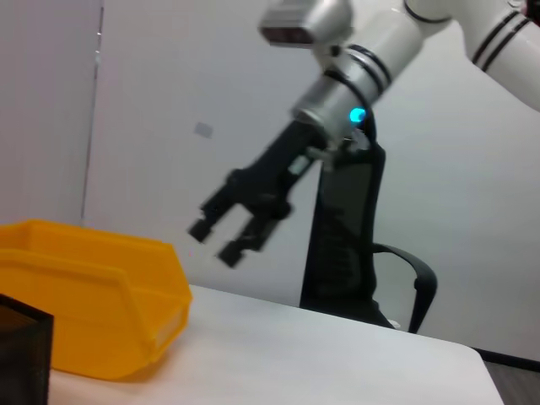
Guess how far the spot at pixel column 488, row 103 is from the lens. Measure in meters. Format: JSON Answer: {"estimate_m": 2.522}
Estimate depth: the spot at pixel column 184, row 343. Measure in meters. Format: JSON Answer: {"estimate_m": 0.631}
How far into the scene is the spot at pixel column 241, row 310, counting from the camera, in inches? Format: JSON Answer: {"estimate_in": 30.7}
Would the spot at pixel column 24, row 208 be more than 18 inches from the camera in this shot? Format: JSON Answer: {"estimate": true}
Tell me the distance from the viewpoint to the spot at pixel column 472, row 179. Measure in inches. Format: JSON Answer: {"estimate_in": 100.9}
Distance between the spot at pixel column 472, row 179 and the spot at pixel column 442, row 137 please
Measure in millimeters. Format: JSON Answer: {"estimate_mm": 252}
